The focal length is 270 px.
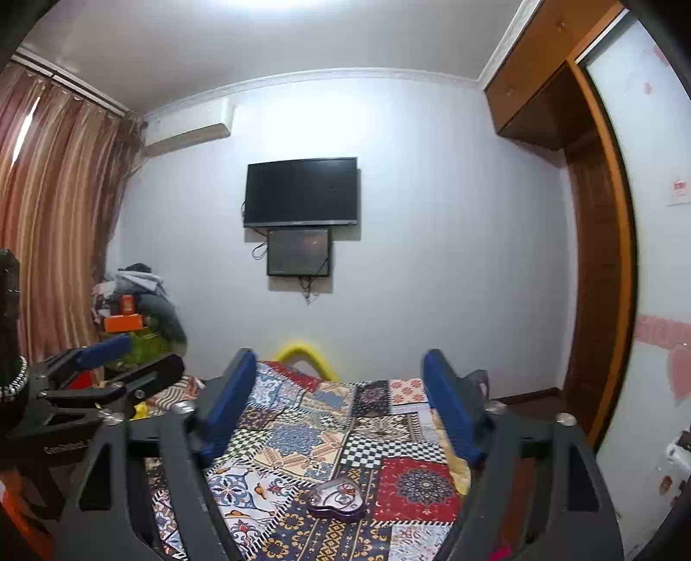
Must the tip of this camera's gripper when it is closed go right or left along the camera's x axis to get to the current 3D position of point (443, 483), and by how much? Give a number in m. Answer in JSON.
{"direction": "right", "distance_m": 0.205}

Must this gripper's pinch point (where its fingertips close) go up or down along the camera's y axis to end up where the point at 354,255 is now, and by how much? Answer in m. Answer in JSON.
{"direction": "up", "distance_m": 0.221}

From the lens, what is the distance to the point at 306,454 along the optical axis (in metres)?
0.497

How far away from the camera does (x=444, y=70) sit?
142.3cm

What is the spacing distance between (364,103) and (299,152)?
0.598 meters

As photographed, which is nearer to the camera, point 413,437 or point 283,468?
point 283,468

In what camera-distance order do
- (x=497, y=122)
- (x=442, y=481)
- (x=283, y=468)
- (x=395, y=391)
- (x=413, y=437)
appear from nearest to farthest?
(x=442, y=481) < (x=283, y=468) < (x=413, y=437) < (x=395, y=391) < (x=497, y=122)

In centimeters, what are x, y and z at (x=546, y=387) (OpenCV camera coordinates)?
(168.6, 82.6, 154.9)

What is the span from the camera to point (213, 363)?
1.736 meters

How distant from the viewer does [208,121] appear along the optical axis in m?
1.532

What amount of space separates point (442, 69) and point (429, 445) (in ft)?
7.559

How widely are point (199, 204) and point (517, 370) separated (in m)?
2.615

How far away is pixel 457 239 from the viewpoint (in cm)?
156.2

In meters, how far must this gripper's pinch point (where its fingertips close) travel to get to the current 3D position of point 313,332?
1.568

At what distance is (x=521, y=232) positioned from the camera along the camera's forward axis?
1.516m

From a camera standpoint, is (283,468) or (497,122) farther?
(497,122)

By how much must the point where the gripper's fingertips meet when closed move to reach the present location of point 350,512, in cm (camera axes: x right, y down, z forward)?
(1.9, 31.9, 17.7)

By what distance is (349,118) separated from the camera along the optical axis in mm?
1582

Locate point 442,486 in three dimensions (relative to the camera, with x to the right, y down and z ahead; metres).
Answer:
(0.198, 0.381, 0.370)

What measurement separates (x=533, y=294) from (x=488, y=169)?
937 mm

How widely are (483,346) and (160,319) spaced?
2.223 m

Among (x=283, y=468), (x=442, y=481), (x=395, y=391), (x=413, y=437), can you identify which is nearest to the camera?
(x=442, y=481)

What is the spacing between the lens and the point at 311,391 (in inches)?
36.82

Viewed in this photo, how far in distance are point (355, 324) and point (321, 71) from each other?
1.886 metres

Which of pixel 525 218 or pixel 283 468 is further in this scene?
pixel 525 218

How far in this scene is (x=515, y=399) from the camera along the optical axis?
1.569 metres

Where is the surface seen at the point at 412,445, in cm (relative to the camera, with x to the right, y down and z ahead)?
(18.6, 39.7, 55.8)
